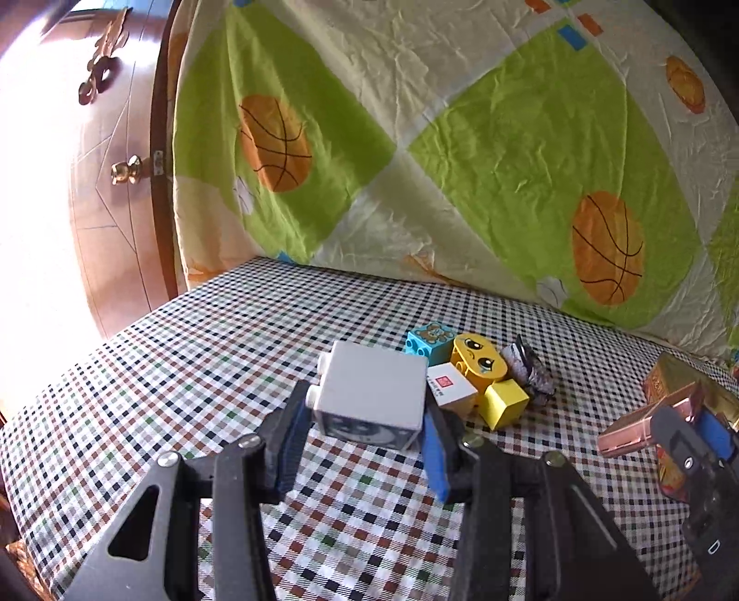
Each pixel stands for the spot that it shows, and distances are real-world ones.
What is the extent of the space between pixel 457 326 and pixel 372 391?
0.851 ft

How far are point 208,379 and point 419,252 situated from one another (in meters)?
0.319

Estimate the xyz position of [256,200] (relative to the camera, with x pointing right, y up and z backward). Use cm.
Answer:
(-17.1, 18.7, -41.1)

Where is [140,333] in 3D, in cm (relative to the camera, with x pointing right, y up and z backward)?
(-26.9, -2.1, -26.8)

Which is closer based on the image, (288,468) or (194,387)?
(288,468)

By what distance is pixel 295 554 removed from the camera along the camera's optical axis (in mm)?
109

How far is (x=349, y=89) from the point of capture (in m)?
0.305

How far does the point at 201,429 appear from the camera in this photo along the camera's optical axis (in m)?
0.176

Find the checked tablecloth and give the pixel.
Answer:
(208, 351)

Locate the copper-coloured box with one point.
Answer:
(628, 432)

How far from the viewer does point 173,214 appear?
48.5 centimetres

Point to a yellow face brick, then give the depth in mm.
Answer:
[480,361], 217 mm

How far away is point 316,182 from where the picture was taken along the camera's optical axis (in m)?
0.382

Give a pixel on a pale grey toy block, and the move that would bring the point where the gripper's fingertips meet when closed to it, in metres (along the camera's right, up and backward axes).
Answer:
(374, 388), offset (0.005, 0.009, 0.031)

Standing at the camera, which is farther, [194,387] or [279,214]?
[279,214]

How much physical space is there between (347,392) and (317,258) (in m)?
0.352

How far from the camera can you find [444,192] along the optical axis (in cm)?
34.2

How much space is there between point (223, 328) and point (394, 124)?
1.092 ft

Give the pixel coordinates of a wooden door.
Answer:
(115, 194)

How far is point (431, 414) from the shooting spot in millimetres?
90

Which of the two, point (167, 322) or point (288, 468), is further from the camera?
point (167, 322)

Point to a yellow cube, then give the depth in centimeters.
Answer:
[505, 402], 18.4 centimeters

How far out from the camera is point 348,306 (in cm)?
35.4
